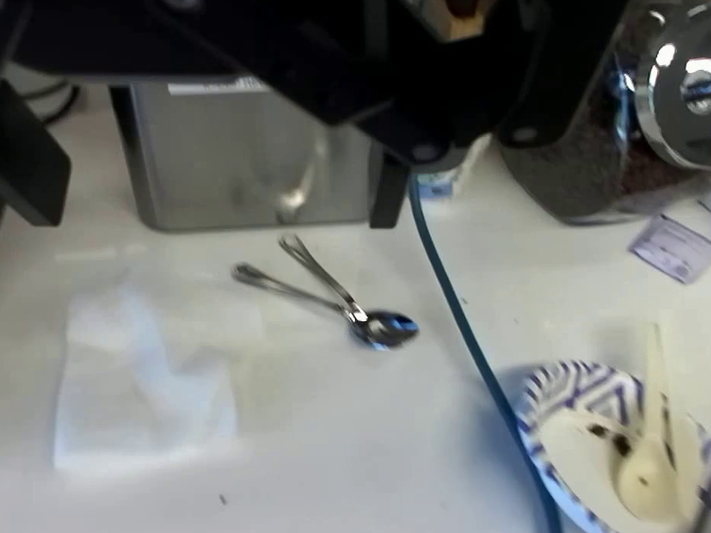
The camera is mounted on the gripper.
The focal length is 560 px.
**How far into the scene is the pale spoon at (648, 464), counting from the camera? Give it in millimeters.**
382mm.

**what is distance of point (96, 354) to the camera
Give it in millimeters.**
412mm.

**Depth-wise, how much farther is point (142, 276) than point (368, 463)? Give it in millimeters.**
92mm.

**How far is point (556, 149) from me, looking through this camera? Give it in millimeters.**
545mm.

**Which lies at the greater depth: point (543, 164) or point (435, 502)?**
Point (543, 164).

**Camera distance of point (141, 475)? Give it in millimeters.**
358mm.

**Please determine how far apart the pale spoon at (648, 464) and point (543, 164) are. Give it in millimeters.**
298mm.

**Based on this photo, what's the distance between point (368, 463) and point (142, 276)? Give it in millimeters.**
247mm.

